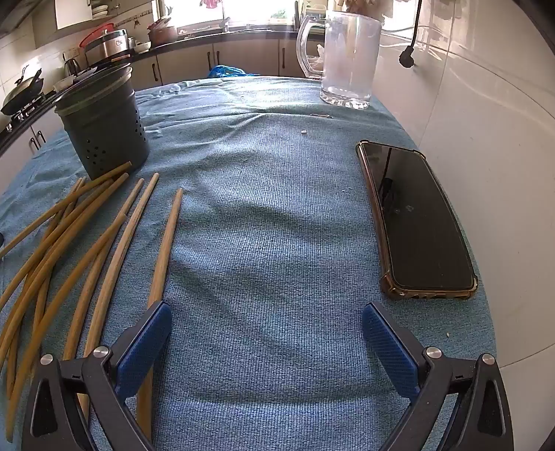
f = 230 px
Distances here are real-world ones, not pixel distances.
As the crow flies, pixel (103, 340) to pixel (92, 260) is 5.9 cm.
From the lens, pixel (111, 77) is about 11.4 cm away.
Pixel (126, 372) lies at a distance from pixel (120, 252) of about 9.2 cm.
